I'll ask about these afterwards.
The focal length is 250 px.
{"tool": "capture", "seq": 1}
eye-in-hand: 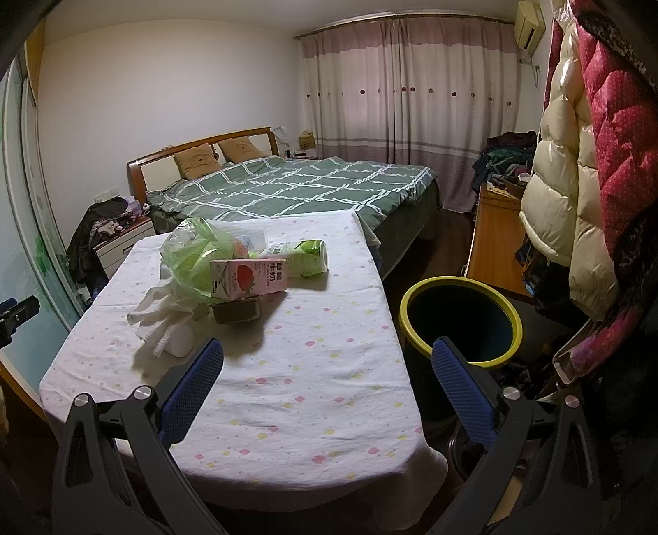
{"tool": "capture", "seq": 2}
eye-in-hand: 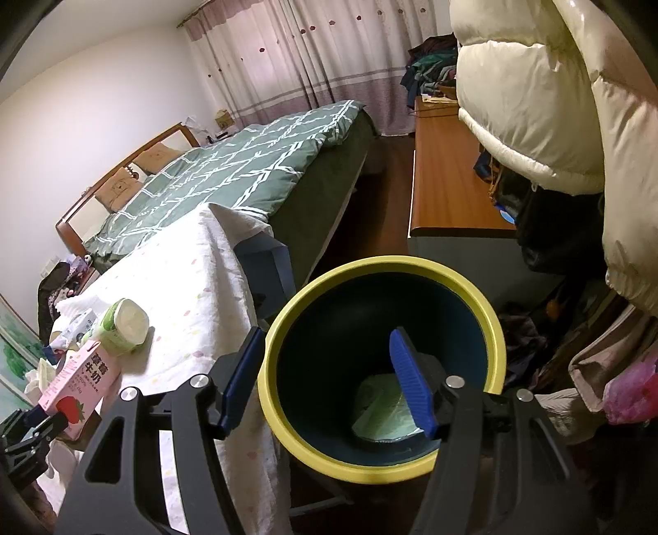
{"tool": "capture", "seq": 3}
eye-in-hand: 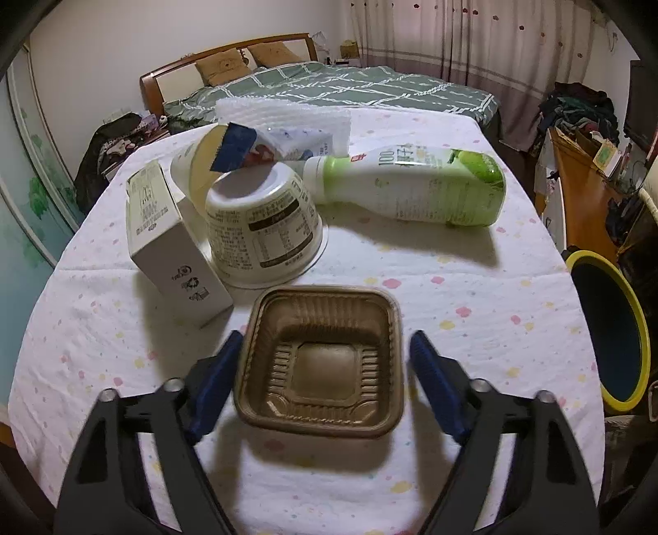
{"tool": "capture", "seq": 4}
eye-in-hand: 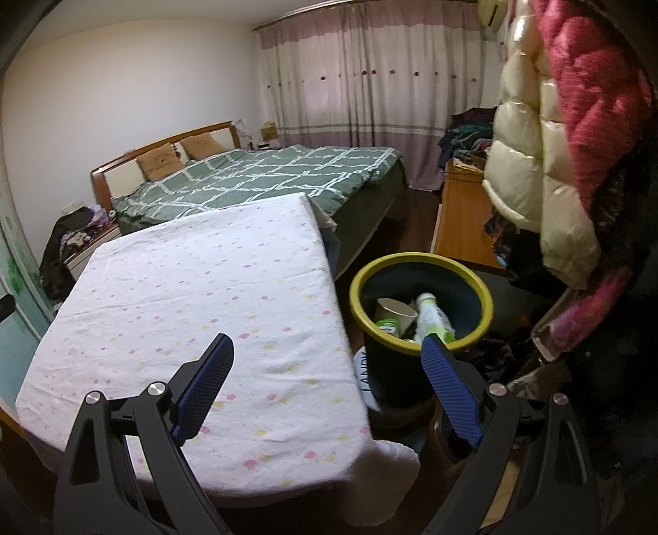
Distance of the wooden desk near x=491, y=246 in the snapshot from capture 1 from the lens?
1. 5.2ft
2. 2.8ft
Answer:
2
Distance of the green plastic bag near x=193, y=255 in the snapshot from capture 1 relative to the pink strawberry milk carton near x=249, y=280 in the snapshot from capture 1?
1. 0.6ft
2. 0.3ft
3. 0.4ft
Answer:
2
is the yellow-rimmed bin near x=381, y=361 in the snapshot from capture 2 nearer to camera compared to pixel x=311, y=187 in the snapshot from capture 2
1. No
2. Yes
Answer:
2
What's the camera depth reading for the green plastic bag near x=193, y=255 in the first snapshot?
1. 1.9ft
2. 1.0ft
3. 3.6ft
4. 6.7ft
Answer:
2
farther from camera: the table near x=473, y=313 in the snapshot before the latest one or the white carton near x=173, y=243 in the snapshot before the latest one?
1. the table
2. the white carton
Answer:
1
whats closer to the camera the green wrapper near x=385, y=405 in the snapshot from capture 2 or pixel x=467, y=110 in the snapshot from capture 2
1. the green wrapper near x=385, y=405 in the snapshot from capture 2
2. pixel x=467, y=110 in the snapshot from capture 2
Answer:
2
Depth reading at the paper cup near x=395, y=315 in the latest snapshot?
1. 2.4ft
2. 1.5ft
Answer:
2
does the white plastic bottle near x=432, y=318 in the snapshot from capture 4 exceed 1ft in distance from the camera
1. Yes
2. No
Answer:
1
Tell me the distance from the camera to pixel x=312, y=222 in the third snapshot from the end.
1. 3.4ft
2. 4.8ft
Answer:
1
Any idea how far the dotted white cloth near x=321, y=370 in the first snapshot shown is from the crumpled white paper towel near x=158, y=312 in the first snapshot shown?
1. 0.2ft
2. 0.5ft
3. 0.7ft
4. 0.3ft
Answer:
3
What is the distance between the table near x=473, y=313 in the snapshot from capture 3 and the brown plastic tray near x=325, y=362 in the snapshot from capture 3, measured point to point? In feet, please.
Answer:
0.3ft
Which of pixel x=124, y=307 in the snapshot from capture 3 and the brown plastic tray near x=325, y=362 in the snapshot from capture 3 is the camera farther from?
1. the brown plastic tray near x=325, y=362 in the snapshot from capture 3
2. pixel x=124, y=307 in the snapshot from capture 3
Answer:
2
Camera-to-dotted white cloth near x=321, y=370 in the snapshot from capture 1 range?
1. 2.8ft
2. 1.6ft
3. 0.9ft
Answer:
3
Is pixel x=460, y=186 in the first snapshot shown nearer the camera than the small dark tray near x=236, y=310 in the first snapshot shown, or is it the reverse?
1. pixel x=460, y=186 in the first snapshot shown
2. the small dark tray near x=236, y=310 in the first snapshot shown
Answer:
2
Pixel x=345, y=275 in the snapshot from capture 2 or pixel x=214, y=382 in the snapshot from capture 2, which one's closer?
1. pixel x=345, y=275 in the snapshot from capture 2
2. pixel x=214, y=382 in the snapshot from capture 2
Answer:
2
